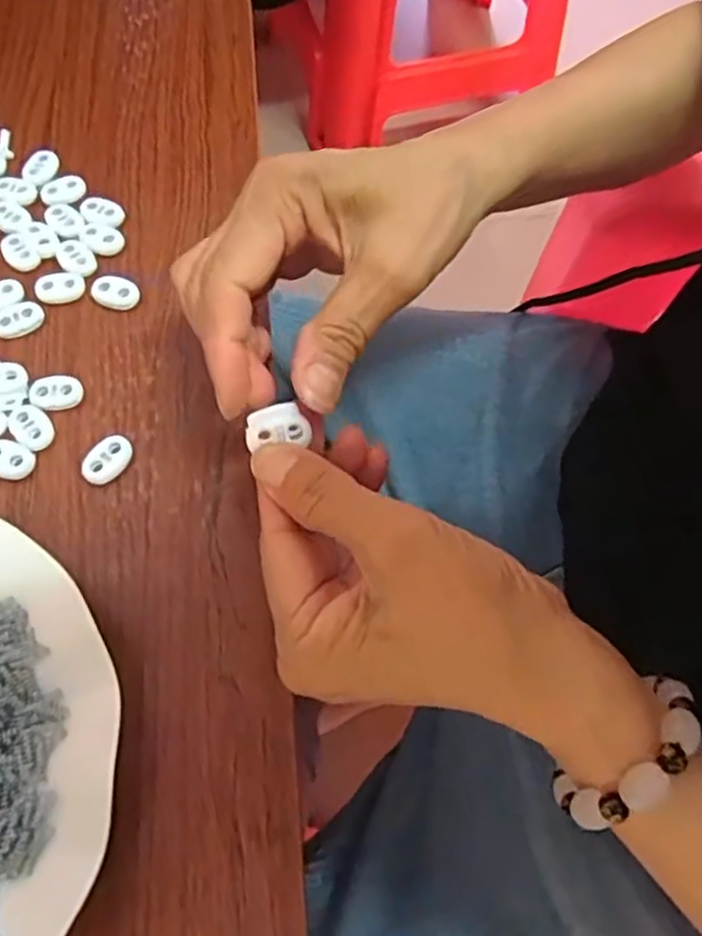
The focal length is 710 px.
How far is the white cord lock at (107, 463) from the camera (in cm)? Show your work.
Endpoints: (87, 482), (129, 440)
Real size: about 2.5 cm
Size in the image = sqrt((129 - 87)^2 + (482 - 440)^2) = 59 px
Depth = focal length * real size / size in the image = 710 * 2.5 / 59 = 30.1 cm
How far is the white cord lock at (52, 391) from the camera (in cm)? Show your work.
Endpoints: (27, 393), (84, 393)
Real size: about 2.5 cm
Size in the image = 84 - 27 = 57 px
Depth = focal length * real size / size in the image = 710 * 2.5 / 57 = 31.1 cm
